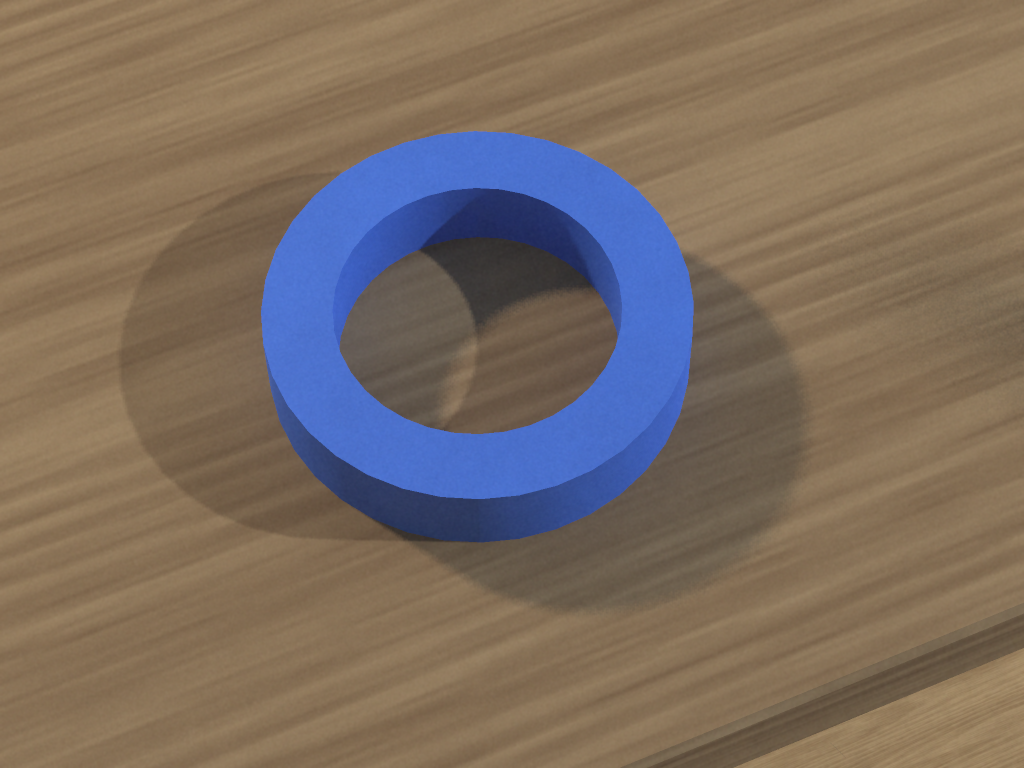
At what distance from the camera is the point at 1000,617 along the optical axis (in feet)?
2.281

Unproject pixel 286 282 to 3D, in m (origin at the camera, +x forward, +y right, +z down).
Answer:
(0.718, -0.060, -0.027)

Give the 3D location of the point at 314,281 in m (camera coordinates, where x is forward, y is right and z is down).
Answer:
(0.718, -0.052, -0.027)

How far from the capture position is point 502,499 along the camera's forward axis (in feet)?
2.253

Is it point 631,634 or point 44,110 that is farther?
point 44,110

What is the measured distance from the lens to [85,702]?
684 millimetres

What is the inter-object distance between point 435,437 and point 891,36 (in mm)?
196

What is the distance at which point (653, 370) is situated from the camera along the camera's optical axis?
2.309ft

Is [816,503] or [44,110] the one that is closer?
[816,503]

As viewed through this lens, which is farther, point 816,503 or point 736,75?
point 736,75

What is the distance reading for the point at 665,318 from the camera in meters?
0.712

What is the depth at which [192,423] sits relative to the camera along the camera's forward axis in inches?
28.53

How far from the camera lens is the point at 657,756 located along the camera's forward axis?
67.6cm

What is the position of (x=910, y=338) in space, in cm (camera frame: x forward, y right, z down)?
(73.6, 10.8, -1.2)

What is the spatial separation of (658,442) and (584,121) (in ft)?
0.360

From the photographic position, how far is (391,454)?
692 mm

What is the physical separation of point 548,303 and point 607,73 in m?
0.080

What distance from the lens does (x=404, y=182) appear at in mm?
734

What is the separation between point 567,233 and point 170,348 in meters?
0.112

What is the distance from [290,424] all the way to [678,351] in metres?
0.103

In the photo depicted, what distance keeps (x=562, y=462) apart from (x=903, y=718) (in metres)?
0.907
